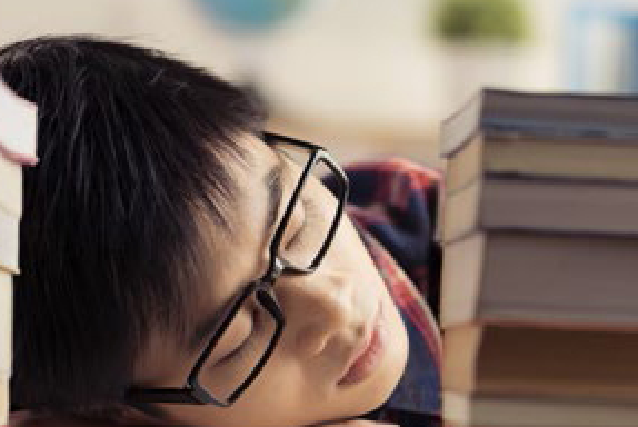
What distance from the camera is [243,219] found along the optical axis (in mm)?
923

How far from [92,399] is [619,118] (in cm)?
51

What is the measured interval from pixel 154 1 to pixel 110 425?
8.84ft

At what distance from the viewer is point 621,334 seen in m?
0.55

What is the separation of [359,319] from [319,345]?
4 centimetres

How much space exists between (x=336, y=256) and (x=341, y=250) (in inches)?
0.7

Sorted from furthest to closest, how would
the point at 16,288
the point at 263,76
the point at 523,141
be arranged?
the point at 263,76
the point at 16,288
the point at 523,141

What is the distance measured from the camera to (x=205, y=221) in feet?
2.95

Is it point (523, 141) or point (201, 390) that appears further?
point (201, 390)

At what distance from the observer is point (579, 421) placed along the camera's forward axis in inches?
21.6

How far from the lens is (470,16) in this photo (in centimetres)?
357

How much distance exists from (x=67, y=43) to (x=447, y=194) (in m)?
0.45

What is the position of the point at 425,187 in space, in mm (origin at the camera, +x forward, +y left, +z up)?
(1575, -114, 27)

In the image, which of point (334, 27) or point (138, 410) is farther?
point (334, 27)

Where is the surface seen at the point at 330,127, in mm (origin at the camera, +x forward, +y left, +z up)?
(3500, -26, 205)

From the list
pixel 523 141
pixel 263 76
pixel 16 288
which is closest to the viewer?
pixel 523 141

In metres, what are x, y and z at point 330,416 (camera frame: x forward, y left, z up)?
(1.06, -0.01, -0.15)

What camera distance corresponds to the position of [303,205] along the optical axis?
1.00 m

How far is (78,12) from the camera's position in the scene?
11.8ft

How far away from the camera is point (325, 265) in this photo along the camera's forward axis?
1.01 meters

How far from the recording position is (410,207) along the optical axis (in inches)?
60.1

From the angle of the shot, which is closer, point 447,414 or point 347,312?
point 447,414

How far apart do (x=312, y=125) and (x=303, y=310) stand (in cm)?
254
